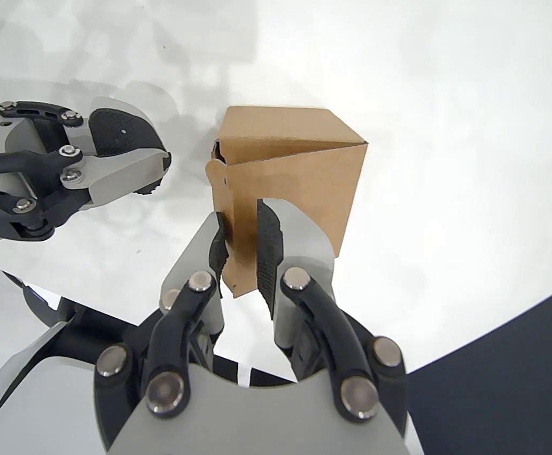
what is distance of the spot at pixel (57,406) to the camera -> 314 millimetres
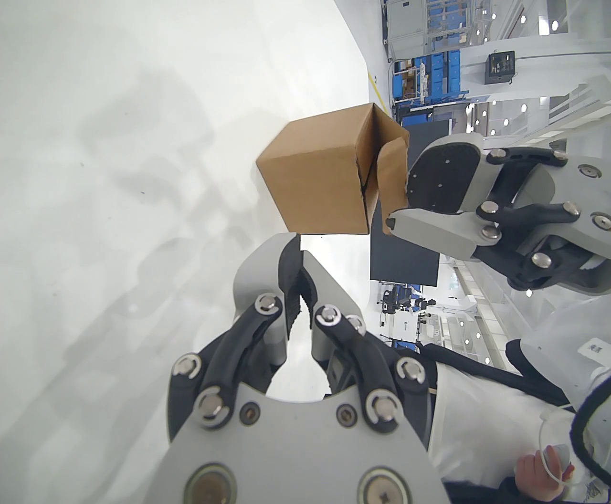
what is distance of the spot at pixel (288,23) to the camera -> 220 millimetres
